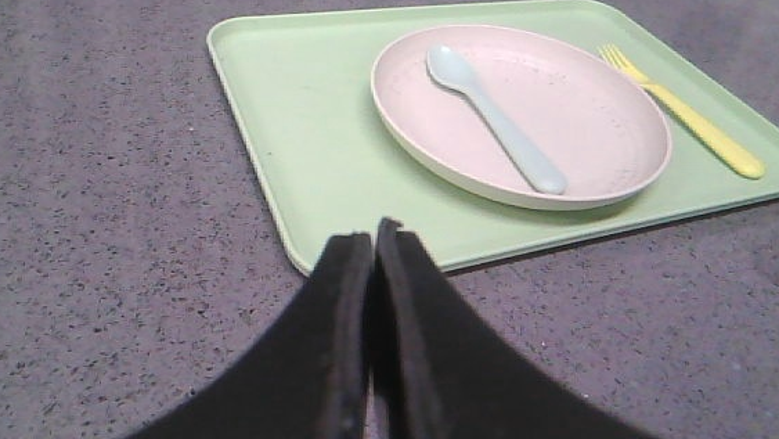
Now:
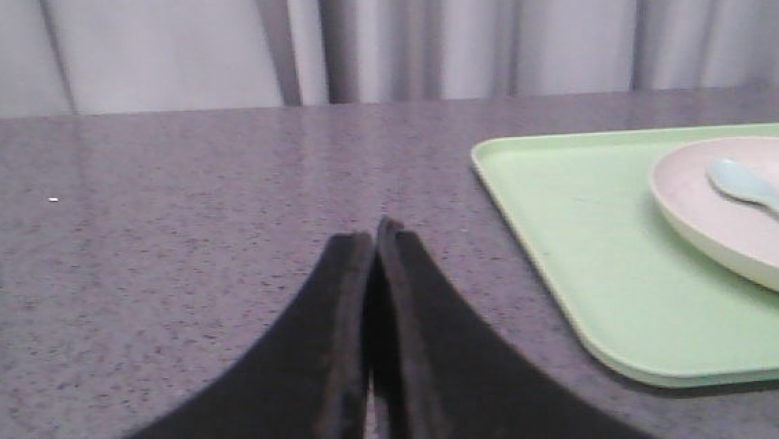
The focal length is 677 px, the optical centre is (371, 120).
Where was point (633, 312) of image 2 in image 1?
[337, 213]
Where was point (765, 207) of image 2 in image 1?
[465, 95]
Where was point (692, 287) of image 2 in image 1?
[392, 182]
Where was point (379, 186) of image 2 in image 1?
[102, 74]
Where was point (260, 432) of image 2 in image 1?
on the gripper
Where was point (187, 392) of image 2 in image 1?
out of view
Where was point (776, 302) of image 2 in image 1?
[457, 194]
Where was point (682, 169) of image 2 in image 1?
[403, 58]
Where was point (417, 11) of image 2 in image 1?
out of view
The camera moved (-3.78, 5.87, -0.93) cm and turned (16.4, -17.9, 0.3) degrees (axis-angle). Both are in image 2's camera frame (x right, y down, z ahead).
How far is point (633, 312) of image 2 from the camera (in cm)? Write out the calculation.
In image 1: (337, 213)
Lens distortion: small
Corrected for the turn = (337, 213) rotated by (-16.4, 17.9, -0.3) degrees = (562, 433)
Disparity in y = 433 - 312 = 121 px
Pixels from centre = 433 - 120 = 313 px
Depth = (focal length · move down - pixels from centre · move ahead) / disparity = (677 · 5.87 - 313 · (-0.93)) / 121 = (3973.99 - (-291.09)) / 121 = 4265.08 / 121 = 35.2 cm
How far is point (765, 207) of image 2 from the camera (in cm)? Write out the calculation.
In image 1: (465, 95)
Lens distortion: small
Corrected for the turn = (465, 95) rotated by (-16.4, 17.9, -0.3) degrees = (708, 301)
Disparity in y = 301 - 207 = 94 px
Pixels from centre = 301 - 120 = 181 px
Depth = (focal length · move down - pixels from centre · move ahead) / disparity = (677 · 5.87 - 181 · (-0.93)) / 94 = (3973.99 - (-168.33)) / 94 = 4142.32 / 94 = 44.1 cm
